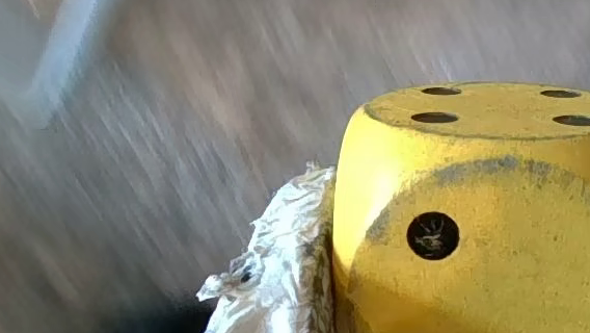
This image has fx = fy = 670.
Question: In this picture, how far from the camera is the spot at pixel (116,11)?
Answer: 18.1 inches.

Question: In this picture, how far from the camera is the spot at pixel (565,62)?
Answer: 15.2 inches.

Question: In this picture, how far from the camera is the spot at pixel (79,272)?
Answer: 23.2 inches.

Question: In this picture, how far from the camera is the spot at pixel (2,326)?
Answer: 25.6 inches.

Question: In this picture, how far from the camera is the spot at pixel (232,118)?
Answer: 18.7 inches.

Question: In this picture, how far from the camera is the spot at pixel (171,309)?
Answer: 23.0 inches.

